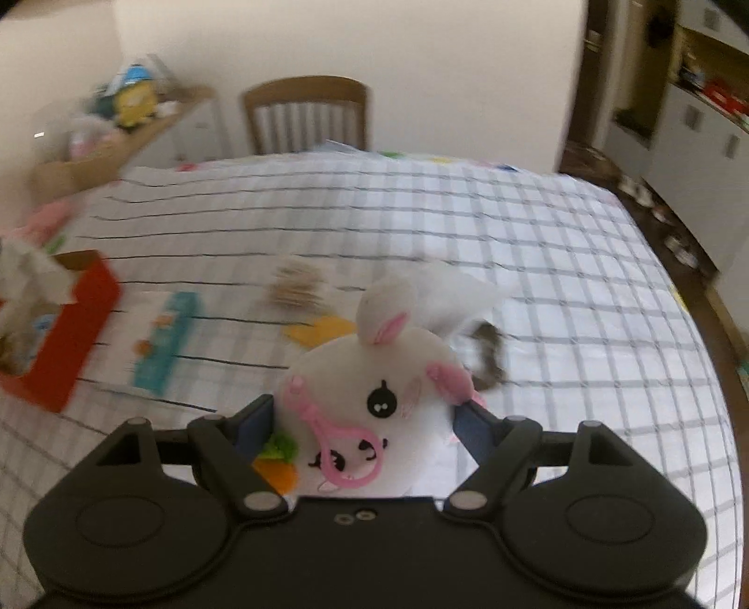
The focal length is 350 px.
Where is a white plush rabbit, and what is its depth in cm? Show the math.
Pixel: (365, 404)
Edges: (298, 479), (439, 338)
Apparent span = sqrt((439 - 298)**2 + (479 - 338)**2) = 199 px
Physical span ~ 7.3 cm
Depth = focal length * physical span / apparent span = 350 * 7.3 / 199 = 12.8 cm
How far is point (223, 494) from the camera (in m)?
0.060
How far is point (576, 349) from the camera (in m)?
0.278
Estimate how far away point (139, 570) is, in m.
0.033
